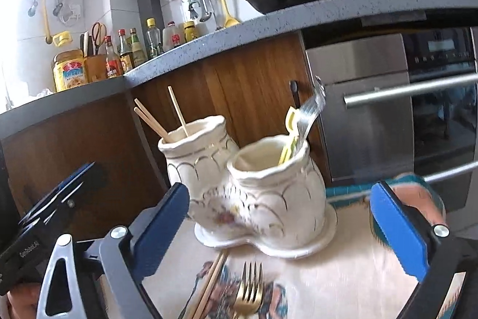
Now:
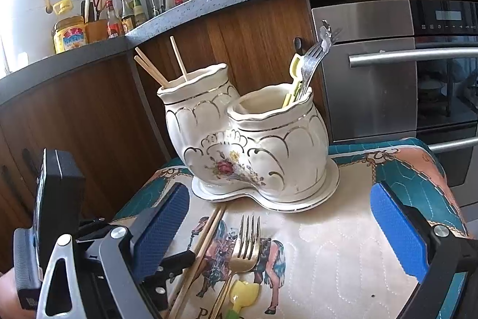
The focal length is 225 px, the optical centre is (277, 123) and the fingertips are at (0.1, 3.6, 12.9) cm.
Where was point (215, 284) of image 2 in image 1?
out of view
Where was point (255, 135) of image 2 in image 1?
[254, 191]
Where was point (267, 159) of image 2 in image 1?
[267, 213]
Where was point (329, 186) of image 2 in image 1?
[328, 231]
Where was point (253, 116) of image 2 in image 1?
[252, 175]
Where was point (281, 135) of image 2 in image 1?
[280, 191]
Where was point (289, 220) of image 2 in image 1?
[289, 266]
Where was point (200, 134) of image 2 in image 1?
[202, 188]
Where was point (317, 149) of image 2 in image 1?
[314, 201]
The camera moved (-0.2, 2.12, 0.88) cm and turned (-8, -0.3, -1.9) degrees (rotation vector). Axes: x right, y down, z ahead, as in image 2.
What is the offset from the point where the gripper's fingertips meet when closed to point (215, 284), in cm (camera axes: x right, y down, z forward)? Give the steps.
Match in image 1: out of view, so can't triangulate
Depth ≈ 15.6 cm
Right of the camera ≈ -5.5 cm
Down from the camera ≈ 14.3 cm
Offset = (right, down, depth) − fingertips = (-5.5, 14.3, 15.6) − (0.1, 3.6, 12.9) = (-5.6, 10.7, 2.7) cm
Between the fingers? no
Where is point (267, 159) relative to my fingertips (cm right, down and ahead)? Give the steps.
Match in image 1: (267, 213)
Lens distortion: too large to triangulate
Depth ≈ 18.2 cm
Right of the camera = (x − centre x) × depth ÷ focal length = (267 − 277) × 18.2 ÷ 225 = -0.8 cm
Down from the camera = (y − centre y) × depth ÷ focal length = (159 − 123) × 18.2 ÷ 225 = 2.9 cm
Offset = (right, down, depth) − fingertips = (-0.8, 2.9, 18.2) − (0.1, 3.6, 12.9) = (-0.9, -0.7, 5.3) cm
Between the fingers? no
